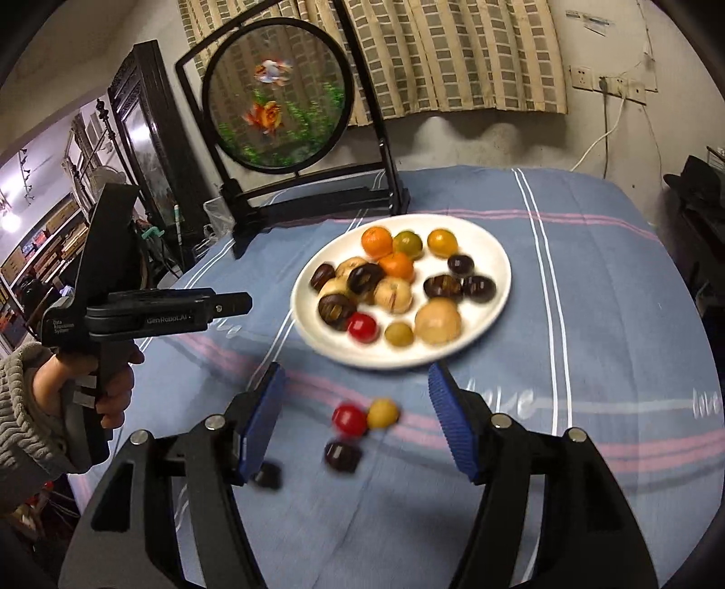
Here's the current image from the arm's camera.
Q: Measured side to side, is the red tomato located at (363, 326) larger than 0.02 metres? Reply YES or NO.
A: YES
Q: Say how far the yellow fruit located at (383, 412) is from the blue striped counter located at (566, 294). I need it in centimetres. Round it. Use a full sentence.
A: Going straight from the yellow fruit located at (383, 412) to the blue striped counter located at (566, 294) covers 23 centimetres.
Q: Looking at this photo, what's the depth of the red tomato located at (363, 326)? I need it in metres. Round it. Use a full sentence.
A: From the viewpoint of this photo, the red tomato located at (363, 326) is 0.27 metres away.
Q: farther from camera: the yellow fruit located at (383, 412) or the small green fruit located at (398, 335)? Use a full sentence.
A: Of the yellow fruit located at (383, 412) and the small green fruit located at (398, 335), the camera is farther from the small green fruit.
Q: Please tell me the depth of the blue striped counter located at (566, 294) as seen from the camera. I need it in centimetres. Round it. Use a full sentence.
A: In this image, the depth of the blue striped counter located at (566, 294) is roughly 24 centimetres.
